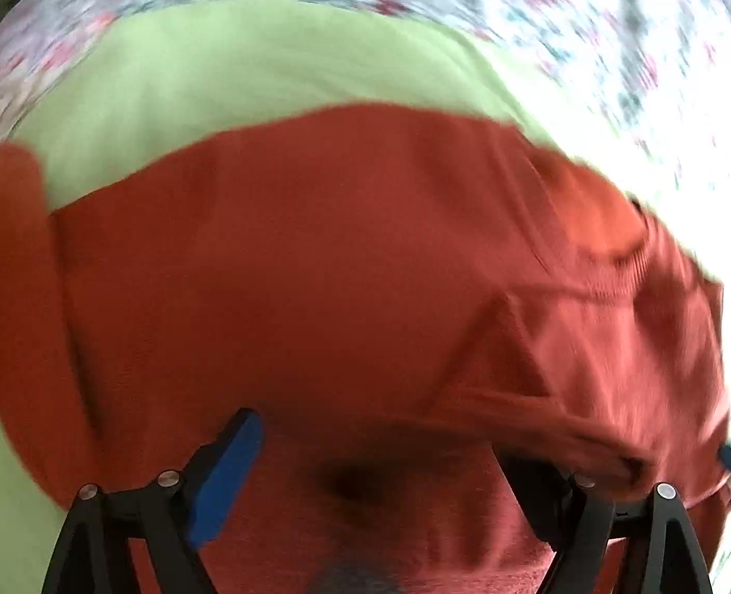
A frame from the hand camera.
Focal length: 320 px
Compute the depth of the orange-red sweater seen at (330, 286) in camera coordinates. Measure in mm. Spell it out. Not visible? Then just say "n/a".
one hundred twenty-three millimetres
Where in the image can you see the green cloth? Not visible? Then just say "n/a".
(225, 67)
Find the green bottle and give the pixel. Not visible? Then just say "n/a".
n/a
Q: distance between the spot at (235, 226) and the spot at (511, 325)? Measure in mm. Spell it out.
one hundred twenty-four millimetres
